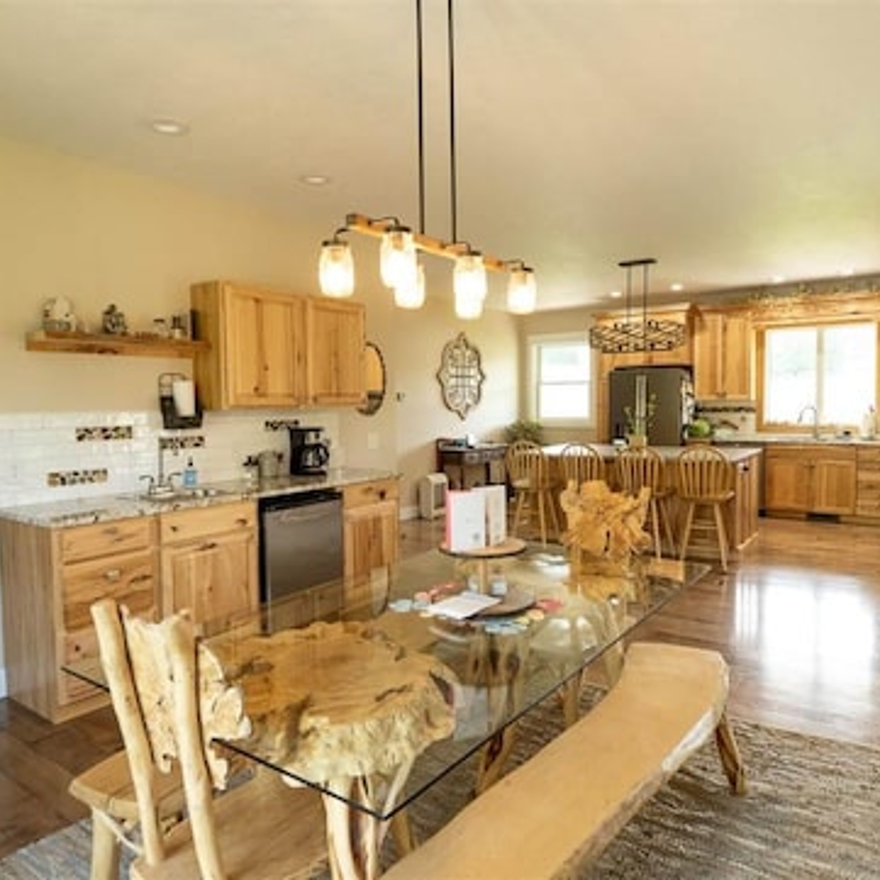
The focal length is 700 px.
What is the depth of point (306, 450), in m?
4.648
